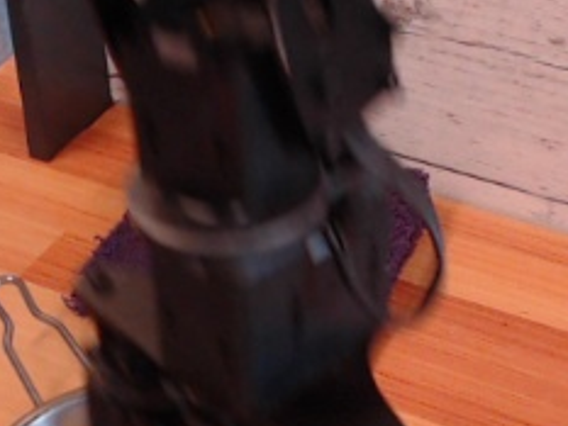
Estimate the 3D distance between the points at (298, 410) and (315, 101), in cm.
6.9
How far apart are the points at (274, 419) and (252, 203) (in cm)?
5.0
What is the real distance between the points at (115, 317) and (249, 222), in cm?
6.5
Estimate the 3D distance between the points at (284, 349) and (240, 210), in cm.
4.0
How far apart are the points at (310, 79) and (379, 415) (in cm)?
7.5
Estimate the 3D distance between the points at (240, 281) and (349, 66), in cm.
4.6
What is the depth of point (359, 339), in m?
0.327
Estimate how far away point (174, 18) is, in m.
0.273
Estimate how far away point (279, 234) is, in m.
0.283
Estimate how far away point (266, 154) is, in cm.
27.7
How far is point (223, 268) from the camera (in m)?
0.289
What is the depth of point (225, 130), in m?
0.270
